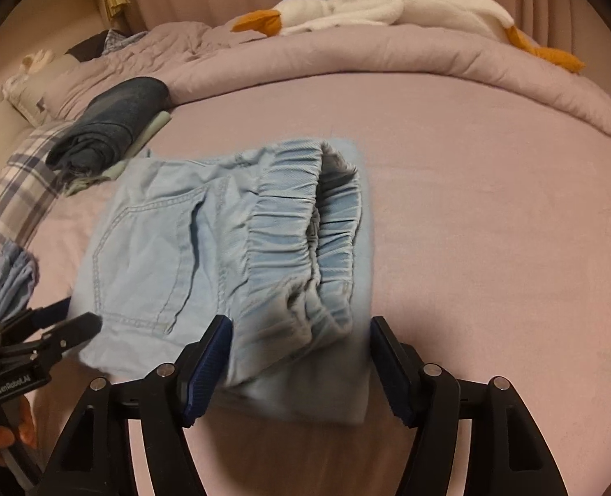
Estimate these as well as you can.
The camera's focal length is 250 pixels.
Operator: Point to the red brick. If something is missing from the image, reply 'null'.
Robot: null
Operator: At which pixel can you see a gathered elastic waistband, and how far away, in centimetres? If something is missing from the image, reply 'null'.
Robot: 300,237, 9.6 centimeters
